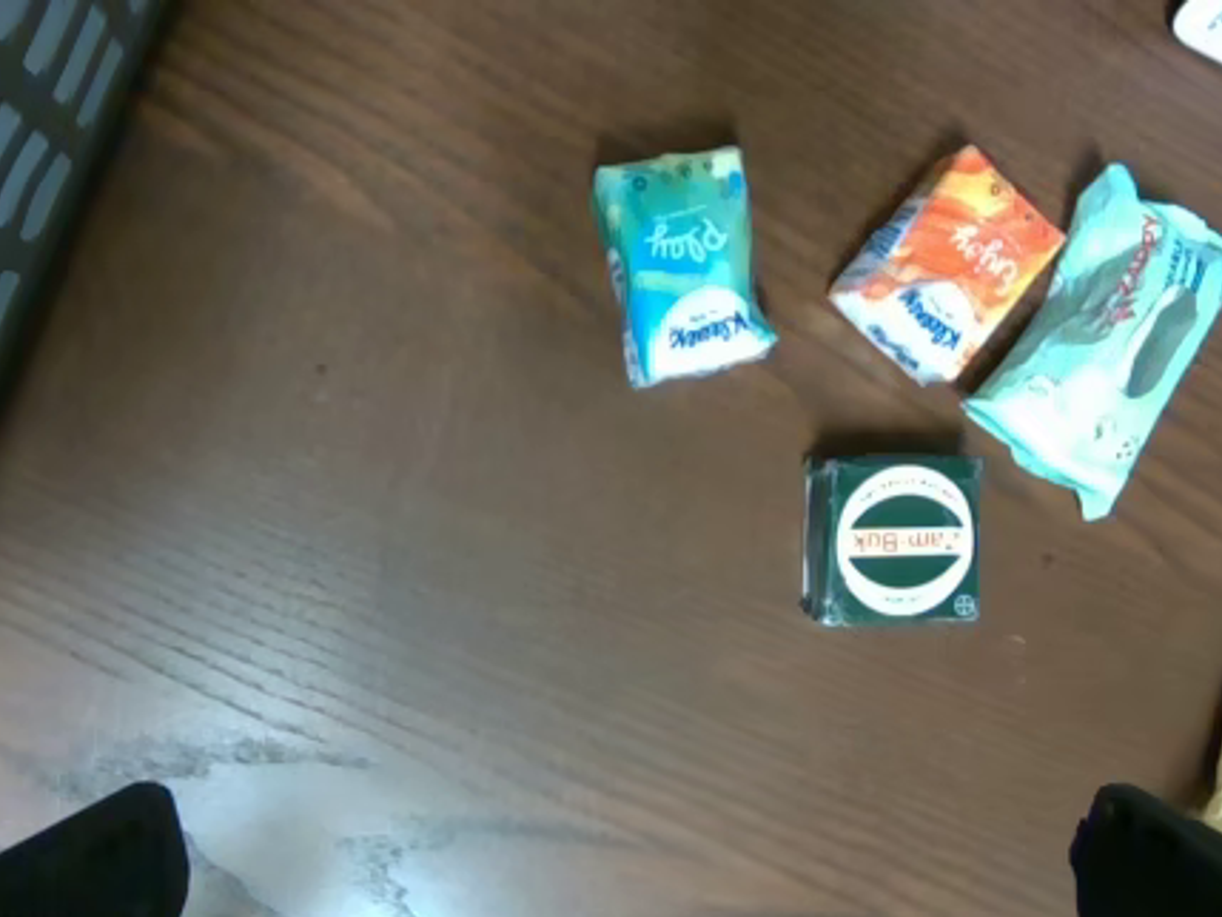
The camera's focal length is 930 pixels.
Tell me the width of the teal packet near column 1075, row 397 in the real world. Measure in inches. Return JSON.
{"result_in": 2.2}
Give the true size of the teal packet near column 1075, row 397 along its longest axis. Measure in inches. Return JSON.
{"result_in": 4.4}
